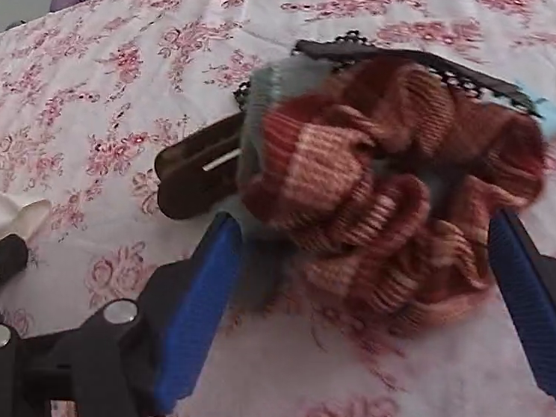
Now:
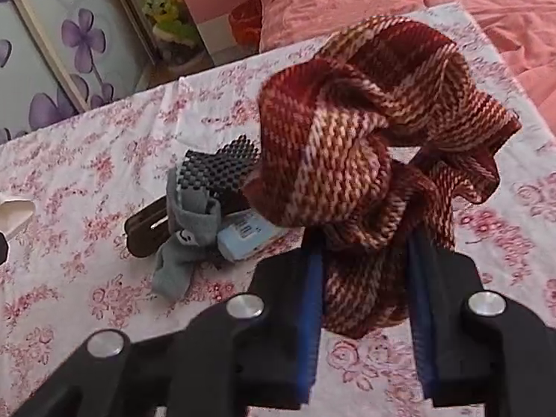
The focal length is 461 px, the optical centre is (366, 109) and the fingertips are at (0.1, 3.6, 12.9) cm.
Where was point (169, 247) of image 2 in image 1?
[238, 202]
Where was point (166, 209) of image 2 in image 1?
[237, 140]
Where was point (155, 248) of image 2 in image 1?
[207, 205]
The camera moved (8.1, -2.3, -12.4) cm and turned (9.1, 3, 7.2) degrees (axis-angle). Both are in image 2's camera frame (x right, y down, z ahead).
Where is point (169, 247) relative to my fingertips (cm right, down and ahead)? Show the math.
In image 1: (238, 202)
Lens distortion: too large to triangulate
Estimated depth ~ 27.0 cm
Right of the camera ~ -12.8 cm
Down from the camera ~ 9.0 cm
From the fingertips = (right, down, depth) - fingertips = (-12.8, 9.0, 27.0) - (0.1, 3.6, 12.9) = (-12.9, 5.4, 14.1) cm
Between the fingers? no
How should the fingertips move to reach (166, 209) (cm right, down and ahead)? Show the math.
In image 1: (237, 140)
Lens distortion: too large to triangulate
Estimated depth ~ 28.9 cm
Right of the camera ~ -13.7 cm
Down from the camera ~ 6.8 cm
From the fingertips = (right, down, depth) - fingertips = (-13.7, 6.8, 28.9) - (0.1, 3.6, 12.9) = (-13.8, 3.2, 16.0) cm
Between the fingers? no
